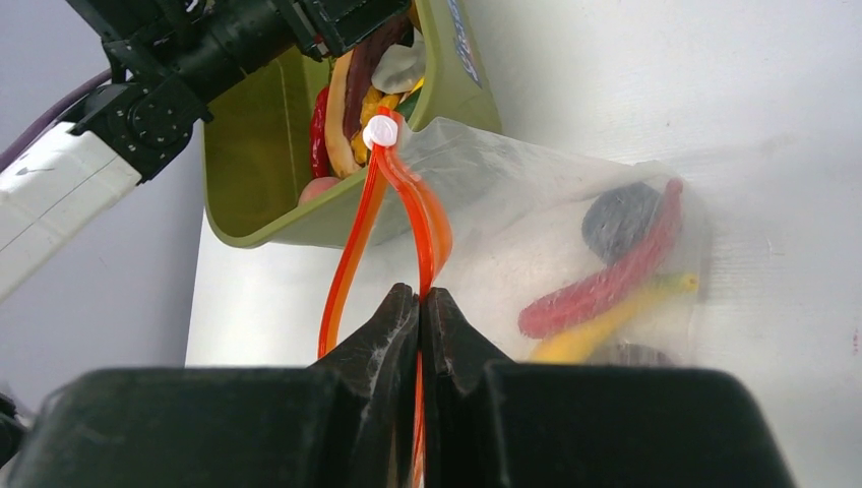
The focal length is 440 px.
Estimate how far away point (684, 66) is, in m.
0.356
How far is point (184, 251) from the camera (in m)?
0.750
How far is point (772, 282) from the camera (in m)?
0.302
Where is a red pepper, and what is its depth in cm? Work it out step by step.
Position in the image: (566, 307)
Edges: (536, 337), (680, 210)
Size in pixels = √((680 - 536)² + (337 - 210)²) = 192 px
True size ≈ 15.0 cm
Depth = focal length · true size / size in pixels = 440 · 15.0 / 192 = 34.4 cm
